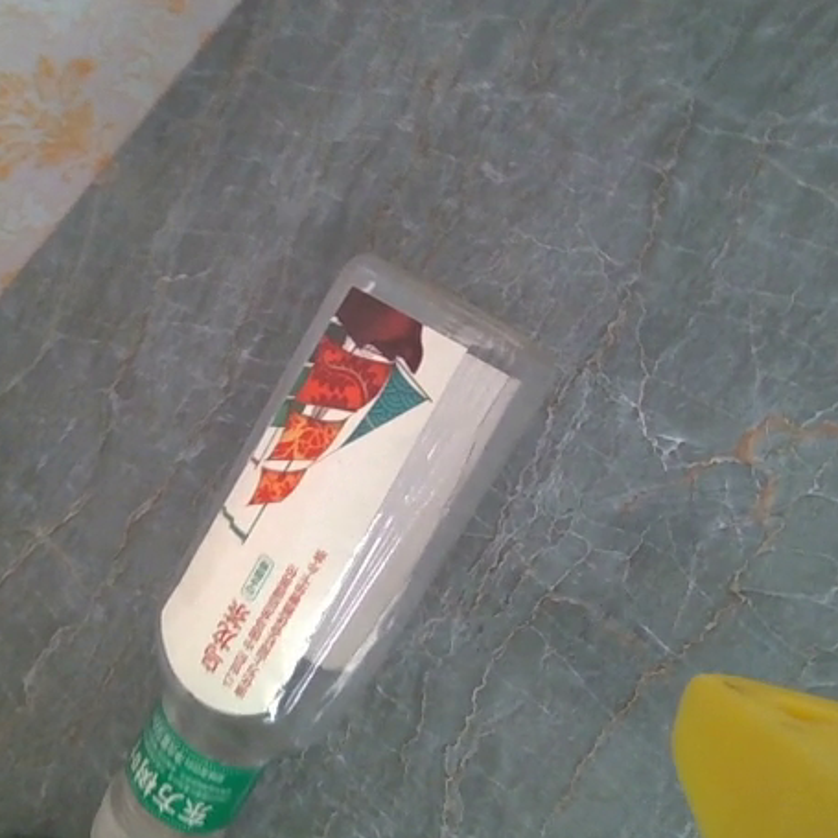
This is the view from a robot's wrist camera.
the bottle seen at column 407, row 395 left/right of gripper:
right
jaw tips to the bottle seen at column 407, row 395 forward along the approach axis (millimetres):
94
